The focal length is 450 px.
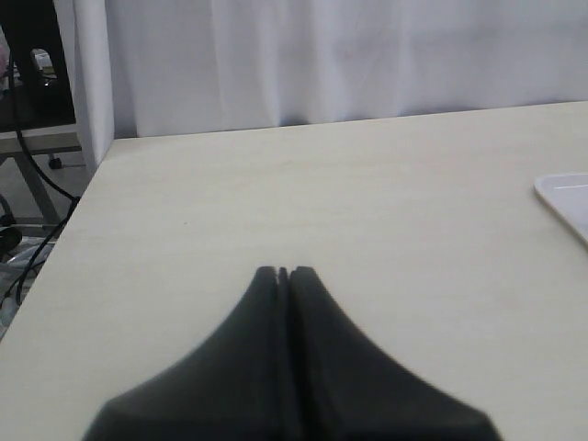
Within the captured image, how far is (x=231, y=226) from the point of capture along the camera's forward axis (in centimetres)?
47.4

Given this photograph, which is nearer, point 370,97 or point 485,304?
point 485,304

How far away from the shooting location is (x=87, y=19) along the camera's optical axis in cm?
57.1

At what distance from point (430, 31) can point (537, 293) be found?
1.314 feet

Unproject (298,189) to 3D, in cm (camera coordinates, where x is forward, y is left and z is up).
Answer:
(52.9, -0.7, 1.2)

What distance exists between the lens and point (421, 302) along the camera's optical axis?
1.189 feet

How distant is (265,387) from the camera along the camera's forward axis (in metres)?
0.06

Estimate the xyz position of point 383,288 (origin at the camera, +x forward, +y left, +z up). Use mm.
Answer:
(378, -76, -74)

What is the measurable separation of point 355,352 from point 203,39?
1.978 feet

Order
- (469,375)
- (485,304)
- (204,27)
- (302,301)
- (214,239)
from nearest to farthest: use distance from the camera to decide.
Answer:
(302,301), (469,375), (485,304), (214,239), (204,27)

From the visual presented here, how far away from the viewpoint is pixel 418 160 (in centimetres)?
56.5

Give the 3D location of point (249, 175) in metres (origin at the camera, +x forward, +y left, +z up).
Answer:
(0.565, 0.054, 0.030)

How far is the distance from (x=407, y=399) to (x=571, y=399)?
0.28 meters

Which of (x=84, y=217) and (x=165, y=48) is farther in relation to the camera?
(x=165, y=48)

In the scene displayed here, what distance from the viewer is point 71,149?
719 millimetres

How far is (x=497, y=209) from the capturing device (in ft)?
1.51

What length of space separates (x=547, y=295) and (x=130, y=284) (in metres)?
0.35

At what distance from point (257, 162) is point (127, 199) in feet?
0.55

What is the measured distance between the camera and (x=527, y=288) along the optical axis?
0.36 m

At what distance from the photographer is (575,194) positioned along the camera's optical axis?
468mm

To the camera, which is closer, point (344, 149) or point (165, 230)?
point (165, 230)

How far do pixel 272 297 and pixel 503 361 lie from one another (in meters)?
0.27

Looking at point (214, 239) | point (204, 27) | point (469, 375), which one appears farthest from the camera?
point (204, 27)
